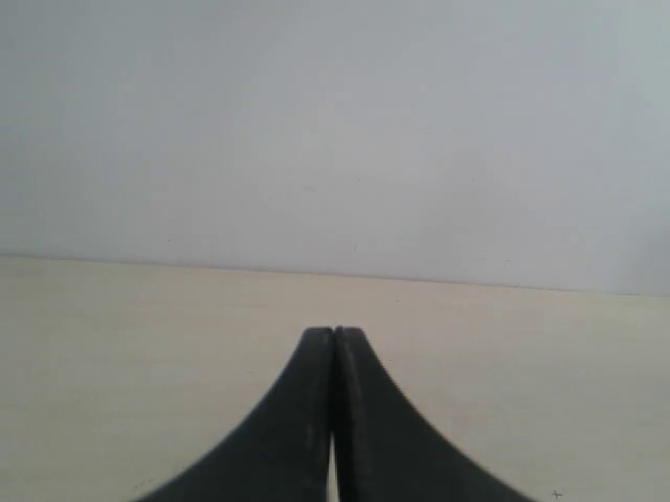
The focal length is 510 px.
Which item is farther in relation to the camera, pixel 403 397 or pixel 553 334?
pixel 553 334

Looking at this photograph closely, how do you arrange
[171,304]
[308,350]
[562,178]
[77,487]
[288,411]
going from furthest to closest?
[562,178]
[171,304]
[77,487]
[308,350]
[288,411]

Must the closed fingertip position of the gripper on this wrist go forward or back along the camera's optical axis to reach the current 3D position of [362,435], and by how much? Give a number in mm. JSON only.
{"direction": "back", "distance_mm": 46}

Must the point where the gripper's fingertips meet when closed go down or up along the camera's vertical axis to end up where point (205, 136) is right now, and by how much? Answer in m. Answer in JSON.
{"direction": "up", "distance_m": 0.145}

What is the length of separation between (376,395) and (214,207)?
0.61 metres

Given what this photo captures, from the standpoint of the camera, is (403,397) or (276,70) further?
(276,70)

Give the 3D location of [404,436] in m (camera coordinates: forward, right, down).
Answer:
(0.074, 0.010, 0.030)

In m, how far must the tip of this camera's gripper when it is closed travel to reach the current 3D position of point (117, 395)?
0.39

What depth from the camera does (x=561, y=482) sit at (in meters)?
0.43

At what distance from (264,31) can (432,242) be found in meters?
0.37

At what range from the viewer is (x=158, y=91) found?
611 millimetres

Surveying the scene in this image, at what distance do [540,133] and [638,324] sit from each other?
1.037ft

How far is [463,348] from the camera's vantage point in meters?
0.61

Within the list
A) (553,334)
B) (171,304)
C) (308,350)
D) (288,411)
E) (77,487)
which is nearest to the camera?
(288,411)

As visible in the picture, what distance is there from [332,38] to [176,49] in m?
0.18

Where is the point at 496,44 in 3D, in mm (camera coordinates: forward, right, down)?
(667, 210, -236)

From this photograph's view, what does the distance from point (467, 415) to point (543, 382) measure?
131mm

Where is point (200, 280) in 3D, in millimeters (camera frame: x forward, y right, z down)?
(663, -171, 68)

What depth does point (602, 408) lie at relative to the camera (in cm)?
54.2

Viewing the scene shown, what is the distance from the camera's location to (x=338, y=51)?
0.63 m

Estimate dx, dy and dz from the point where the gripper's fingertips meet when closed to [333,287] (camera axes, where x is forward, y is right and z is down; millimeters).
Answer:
(591, -1, 50)

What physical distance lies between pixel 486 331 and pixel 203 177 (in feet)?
1.35

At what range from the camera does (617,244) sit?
0.82 meters

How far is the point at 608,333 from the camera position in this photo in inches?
28.21

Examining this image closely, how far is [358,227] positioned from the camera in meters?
0.72

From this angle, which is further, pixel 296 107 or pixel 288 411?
pixel 296 107

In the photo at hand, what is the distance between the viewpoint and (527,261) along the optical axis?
80.4 cm
